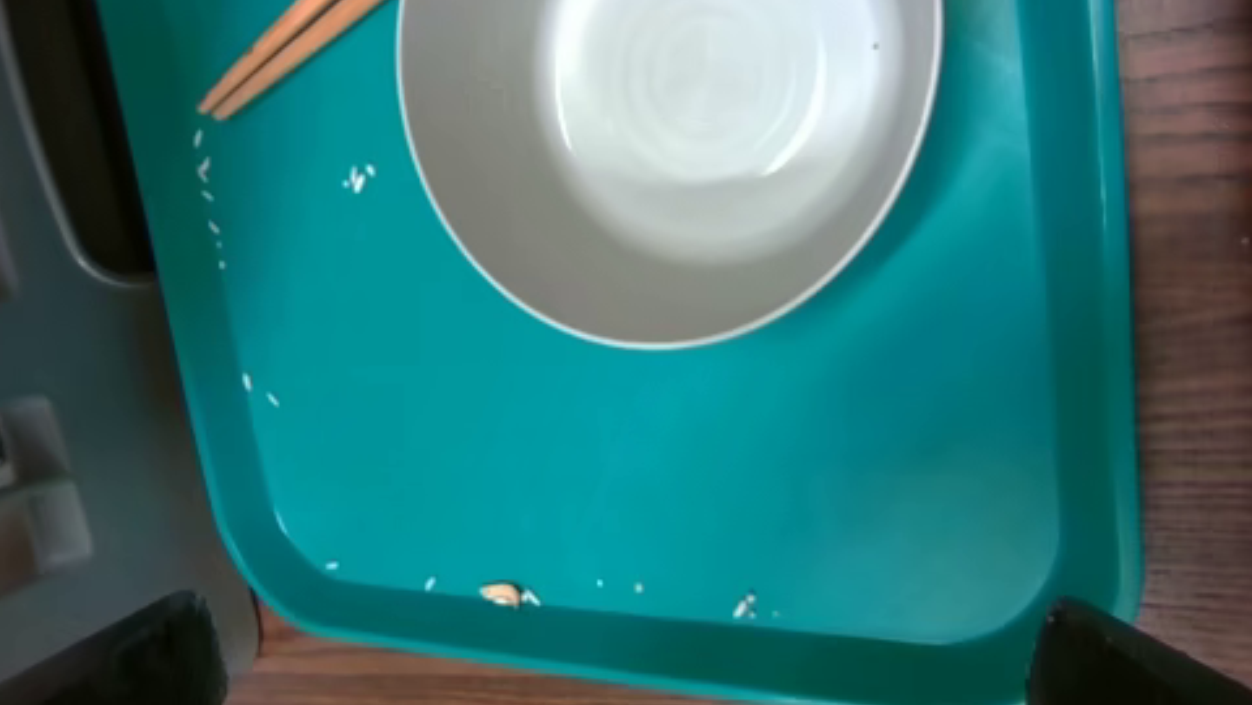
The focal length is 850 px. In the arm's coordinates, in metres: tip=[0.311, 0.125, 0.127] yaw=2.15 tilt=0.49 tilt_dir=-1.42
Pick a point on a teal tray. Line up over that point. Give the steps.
Teal tray: pixel (864, 466)
Where the gripper would land: (854, 362)
Error right in the picture: about 0.005 m
Error up in the picture: about -0.027 m
Picture right, in the arm's axes = (cos(yaw), sin(yaw)) = (cos(2.15), sin(2.15)) = (-0.547, 0.837)
Picture up, in the arm's axes = (-sin(yaw), cos(yaw)) = (-0.837, -0.547)
Move = error right * picture right + error up * picture up = 0.005 * (-0.547, 0.837) + (-0.027) * (-0.837, -0.547) = (0.020, 0.019) m
New position = tip + move = (0.311, 0.125) + (0.020, 0.019) = (0.331, 0.144) m
Length of the move = sqrt(0.020^2 + 0.019^2) = 0.028 m
Already lined up (within 0.02 m)? 0.028 >= 0.02, so no
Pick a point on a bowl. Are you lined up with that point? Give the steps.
Bowl: pixel (671, 22)
Where the gripper would land: (854, 362)
Error right in the picture: about -0.050 m
Error up in the picture: about 0.083 m
Picture right, in the arm's axes = (cos(yaw), sin(yaw)) = (cos(2.15), sin(2.15)) = (-0.547, 0.837)
Picture up, in the arm's axes = (-sin(yaw), cos(yaw)) = (-0.837, -0.547)
Move = error right * picture right + error up * picture up = -0.050 * (-0.547, 0.837) + 0.083 * (-0.837, -0.547) = (-0.042, -0.087) m
New position = tip + move = (0.311, 0.125) + (-0.042, -0.087) = (0.269, 0.038) m
Length of the move = sqrt((-0.042)^2 + (-0.087)^2) = 0.097 m
Lined up (within 0.02 m)? 0.097 >= 0.02, so no
